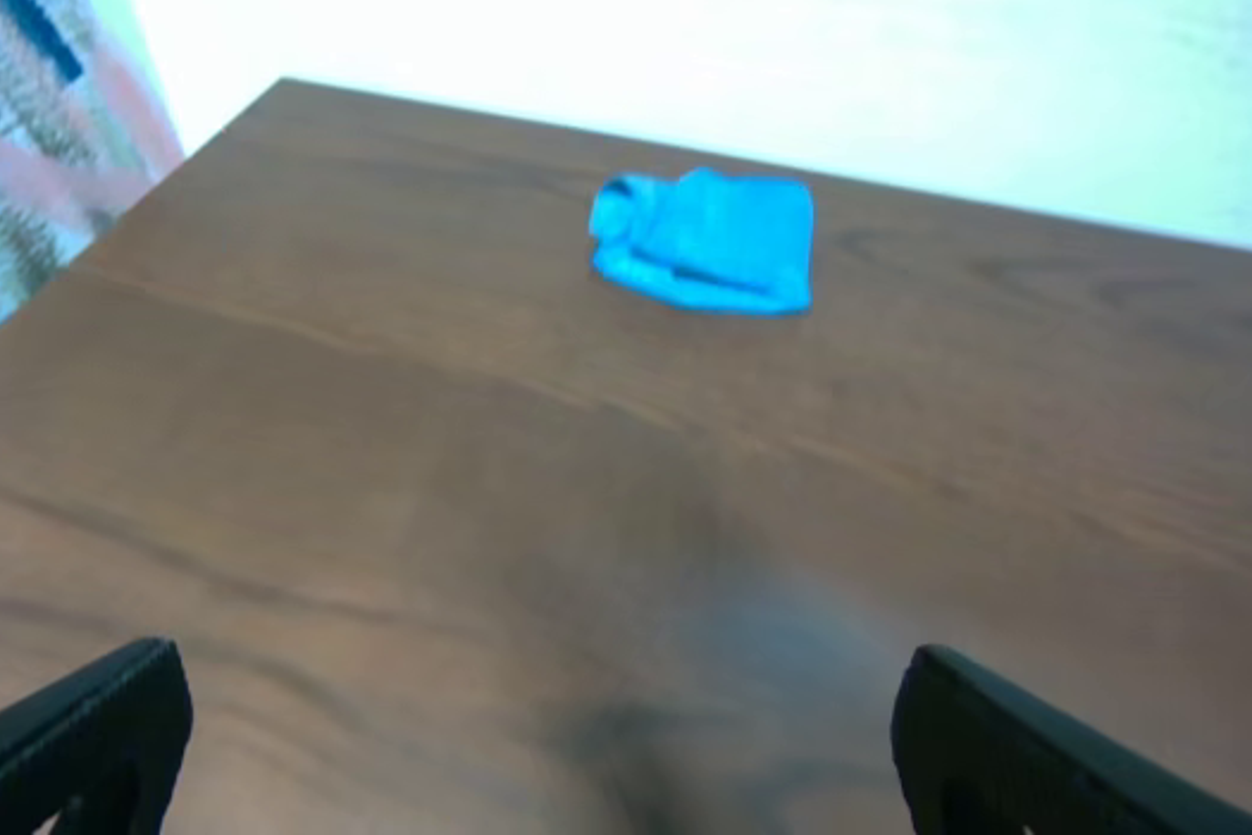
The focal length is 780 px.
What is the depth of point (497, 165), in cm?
73.4
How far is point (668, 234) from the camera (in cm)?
59.6
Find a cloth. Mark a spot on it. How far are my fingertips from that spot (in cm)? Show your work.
Where the fingertips would meet: at (526, 681), depth ≈ 9.5 cm
Cloth: at (704, 237), depth ≈ 60.0 cm
Ahead = object depth - fingertip depth = 60.0 - 9.5 = 50.5 cm
Right of the fingertips ≈ 13.3 cm
Down from the fingertips ≈ -16.5 cm
Distance = sqrt(ahead^2 + right^2 + down^2) = sqrt(50.5^2 + 13.3^2 + (-16.5)^2) = 54.8 cm
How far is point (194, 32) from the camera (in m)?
0.878
